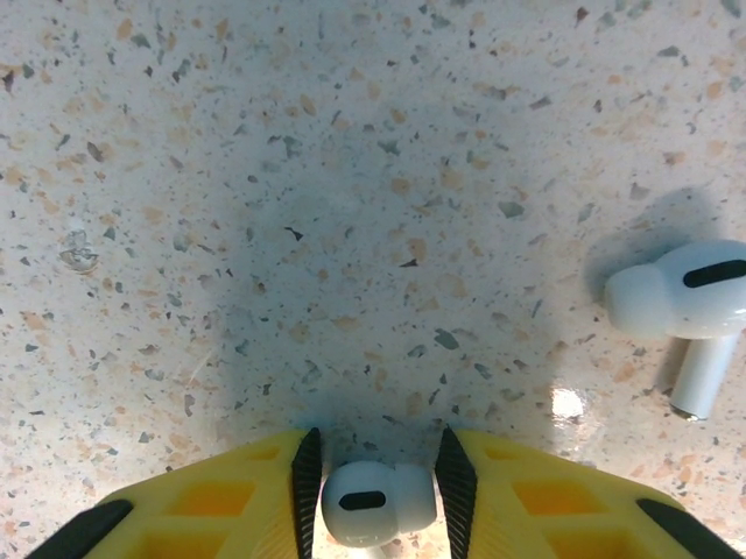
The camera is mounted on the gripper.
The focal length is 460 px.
Check the distance from my fingertips to the white earbud at (374,501).
-> 10 mm
